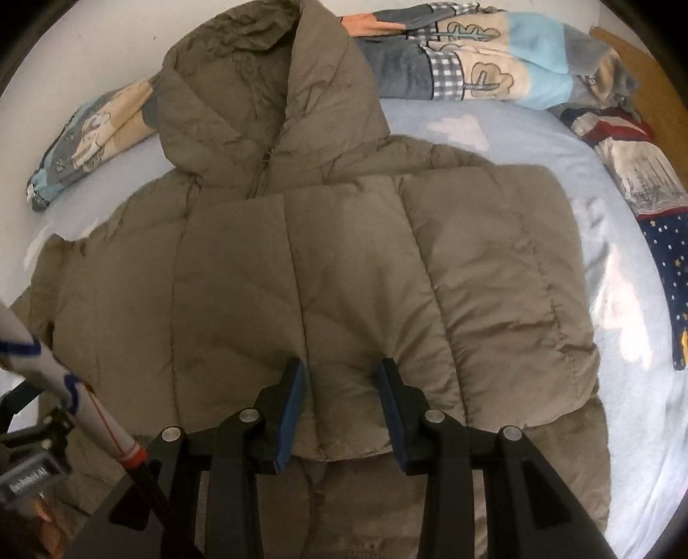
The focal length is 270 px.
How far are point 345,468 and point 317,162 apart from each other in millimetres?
222

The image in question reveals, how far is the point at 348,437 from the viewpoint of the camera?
10.6cm

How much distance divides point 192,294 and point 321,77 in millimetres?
216

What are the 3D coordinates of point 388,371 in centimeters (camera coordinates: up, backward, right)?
(-3.0, -10.1, 1.9)

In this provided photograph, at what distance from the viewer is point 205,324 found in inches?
4.85

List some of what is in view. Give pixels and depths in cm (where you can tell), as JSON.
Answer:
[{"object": "rolled blanket", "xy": [495, 56]}, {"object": "hood", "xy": [258, 95], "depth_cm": 27.2}, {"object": "bed", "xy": [516, 142], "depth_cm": 27.5}]

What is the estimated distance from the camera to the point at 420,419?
0.074 meters

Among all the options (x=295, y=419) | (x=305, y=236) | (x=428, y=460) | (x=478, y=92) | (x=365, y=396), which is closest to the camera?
(x=428, y=460)

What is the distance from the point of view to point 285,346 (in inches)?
4.68

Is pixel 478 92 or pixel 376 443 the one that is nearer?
pixel 376 443

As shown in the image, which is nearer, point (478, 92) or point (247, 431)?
point (247, 431)

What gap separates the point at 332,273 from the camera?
13.2cm

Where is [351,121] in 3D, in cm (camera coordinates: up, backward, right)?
(15.9, -20.1, 1.1)

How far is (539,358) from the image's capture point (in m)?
0.105

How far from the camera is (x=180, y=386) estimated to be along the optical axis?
0.360 ft

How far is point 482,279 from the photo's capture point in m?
0.124

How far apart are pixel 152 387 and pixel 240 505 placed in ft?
0.333

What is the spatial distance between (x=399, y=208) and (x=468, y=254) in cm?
5.0
